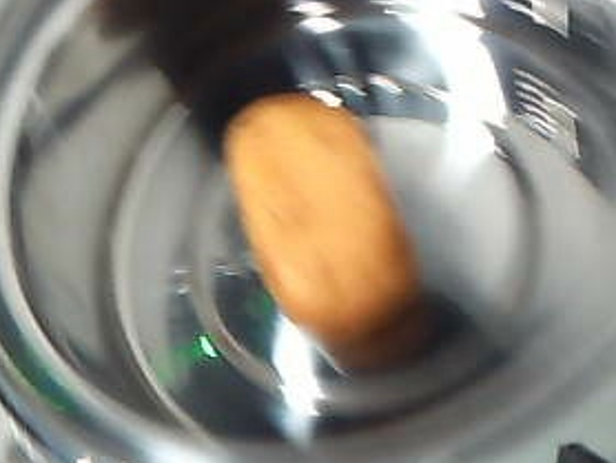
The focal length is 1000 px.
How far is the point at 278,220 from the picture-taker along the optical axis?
0.325m

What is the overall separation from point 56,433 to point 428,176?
183 millimetres

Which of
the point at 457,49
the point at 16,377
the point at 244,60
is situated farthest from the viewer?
the point at 244,60

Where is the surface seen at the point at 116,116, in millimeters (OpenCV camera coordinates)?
(-71, -43, 367)

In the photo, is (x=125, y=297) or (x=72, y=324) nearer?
(x=72, y=324)

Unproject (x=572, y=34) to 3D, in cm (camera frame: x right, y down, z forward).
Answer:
(8.1, -6.1, 31.5)

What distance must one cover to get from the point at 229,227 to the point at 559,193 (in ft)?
0.408

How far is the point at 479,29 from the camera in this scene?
1.141 feet

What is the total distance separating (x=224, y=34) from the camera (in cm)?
37.8

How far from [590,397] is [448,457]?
0.122ft

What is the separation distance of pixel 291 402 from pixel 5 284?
0.370 feet

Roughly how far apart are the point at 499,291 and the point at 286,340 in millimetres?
79

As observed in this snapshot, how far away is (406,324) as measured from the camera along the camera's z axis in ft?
1.094

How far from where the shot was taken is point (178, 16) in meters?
0.368

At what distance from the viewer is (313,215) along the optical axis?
32.0 centimetres

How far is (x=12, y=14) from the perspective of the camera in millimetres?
343

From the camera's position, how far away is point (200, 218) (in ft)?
1.289

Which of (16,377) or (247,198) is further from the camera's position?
(247,198)

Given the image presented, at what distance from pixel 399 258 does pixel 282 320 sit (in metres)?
0.068

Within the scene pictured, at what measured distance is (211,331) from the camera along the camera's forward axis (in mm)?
379

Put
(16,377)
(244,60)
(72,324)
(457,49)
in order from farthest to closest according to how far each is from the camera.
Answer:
(244,60), (457,49), (72,324), (16,377)

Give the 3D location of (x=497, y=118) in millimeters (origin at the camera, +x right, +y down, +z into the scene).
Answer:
(69, -41, 371)

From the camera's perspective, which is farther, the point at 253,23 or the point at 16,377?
the point at 253,23
